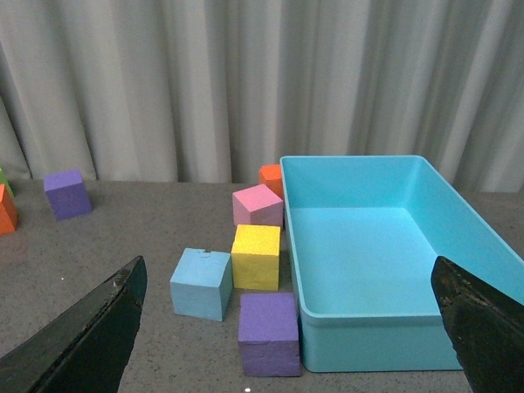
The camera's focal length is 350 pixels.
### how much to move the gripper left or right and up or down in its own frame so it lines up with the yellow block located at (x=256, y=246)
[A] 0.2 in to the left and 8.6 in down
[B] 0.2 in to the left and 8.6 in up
[A]

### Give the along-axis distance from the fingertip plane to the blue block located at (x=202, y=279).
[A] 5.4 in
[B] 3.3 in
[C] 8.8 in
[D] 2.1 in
[C]

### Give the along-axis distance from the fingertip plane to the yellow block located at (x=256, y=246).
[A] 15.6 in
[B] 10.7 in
[B]

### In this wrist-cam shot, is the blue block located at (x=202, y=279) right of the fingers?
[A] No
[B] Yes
[A]

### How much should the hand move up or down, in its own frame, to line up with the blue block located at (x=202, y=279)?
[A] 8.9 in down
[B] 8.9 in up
[A]

